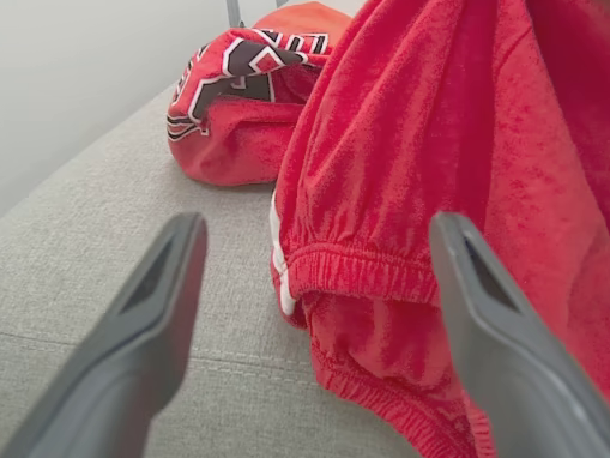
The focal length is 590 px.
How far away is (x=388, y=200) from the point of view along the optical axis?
19.4 centimetres

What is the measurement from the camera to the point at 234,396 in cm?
29.4

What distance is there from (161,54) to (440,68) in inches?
41.49

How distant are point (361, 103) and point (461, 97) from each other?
1.38 inches

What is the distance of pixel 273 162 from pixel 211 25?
107.9 cm

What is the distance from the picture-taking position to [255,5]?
4.870ft

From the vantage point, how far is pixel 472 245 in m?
0.093

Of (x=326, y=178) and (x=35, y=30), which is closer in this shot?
(x=326, y=178)

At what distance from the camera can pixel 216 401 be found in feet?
0.973

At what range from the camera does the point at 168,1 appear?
114.6 centimetres

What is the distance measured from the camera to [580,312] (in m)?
0.191

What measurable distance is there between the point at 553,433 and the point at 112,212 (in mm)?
364

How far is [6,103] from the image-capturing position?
77.4 centimetres

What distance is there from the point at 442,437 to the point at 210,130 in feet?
0.708

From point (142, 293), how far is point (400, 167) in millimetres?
120

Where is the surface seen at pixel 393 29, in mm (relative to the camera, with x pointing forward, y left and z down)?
(187, -29, -66)

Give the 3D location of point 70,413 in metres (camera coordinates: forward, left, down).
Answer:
(0.067, 0.026, 0.020)

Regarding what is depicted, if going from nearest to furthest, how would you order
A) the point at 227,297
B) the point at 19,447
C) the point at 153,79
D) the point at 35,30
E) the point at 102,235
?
1. the point at 19,447
2. the point at 227,297
3. the point at 102,235
4. the point at 35,30
5. the point at 153,79

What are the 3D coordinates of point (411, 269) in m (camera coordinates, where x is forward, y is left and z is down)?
(0.198, -0.037, 0.013)

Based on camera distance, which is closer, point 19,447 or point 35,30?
point 19,447

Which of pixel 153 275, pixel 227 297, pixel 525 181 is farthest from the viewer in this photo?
pixel 227 297

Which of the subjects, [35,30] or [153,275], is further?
[35,30]

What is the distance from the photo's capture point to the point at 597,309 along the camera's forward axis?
19.2 centimetres
